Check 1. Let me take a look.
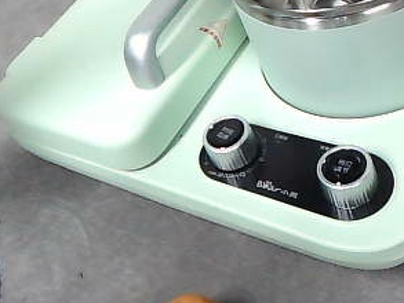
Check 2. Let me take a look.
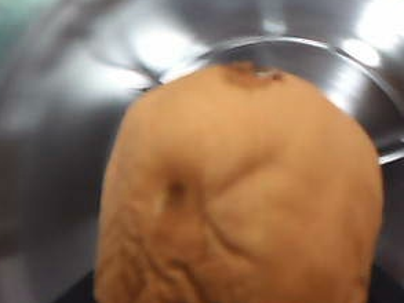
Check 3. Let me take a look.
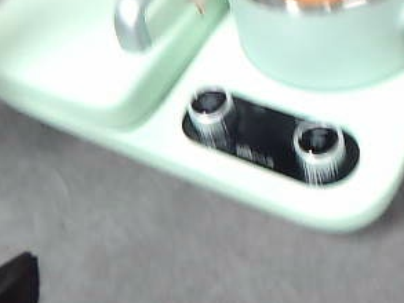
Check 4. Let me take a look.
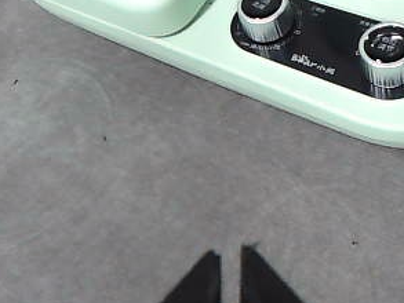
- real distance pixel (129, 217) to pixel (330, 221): 13.7 centimeters
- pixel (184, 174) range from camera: 43.3 centimeters
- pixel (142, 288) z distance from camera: 40.3 centimeters
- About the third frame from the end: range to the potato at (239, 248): 7.9 centimeters
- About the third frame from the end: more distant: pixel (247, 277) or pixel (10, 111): Pixel (10, 111)
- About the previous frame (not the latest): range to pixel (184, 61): 48.5 centimeters
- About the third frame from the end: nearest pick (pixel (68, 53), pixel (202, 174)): Pixel (202, 174)
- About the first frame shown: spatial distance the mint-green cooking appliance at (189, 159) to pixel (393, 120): 13.9 centimeters
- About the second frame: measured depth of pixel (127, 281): 8.5 centimeters
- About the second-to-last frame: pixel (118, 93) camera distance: 45.5 centimeters
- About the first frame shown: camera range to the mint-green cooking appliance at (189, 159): 43.0 centimeters
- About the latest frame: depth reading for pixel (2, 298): 43.1 centimeters
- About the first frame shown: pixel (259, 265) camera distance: 42.5 centimeters
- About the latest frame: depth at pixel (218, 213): 41.1 centimeters
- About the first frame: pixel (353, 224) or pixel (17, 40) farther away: Pixel (17, 40)
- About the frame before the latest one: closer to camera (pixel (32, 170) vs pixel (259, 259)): Pixel (259, 259)
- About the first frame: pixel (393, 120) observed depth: 39.1 centimeters
